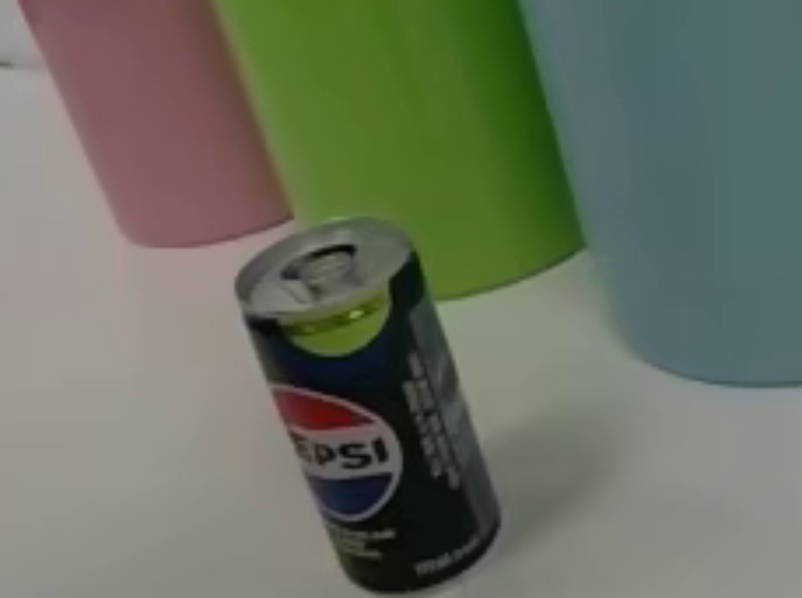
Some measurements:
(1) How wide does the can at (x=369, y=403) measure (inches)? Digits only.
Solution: 2.0
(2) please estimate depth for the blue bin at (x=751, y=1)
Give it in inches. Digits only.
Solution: 15.9
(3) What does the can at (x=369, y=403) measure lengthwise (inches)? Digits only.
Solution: 4.4
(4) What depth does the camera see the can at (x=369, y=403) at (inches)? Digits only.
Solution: 15.0
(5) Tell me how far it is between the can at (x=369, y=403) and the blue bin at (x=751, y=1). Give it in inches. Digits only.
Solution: 6.3
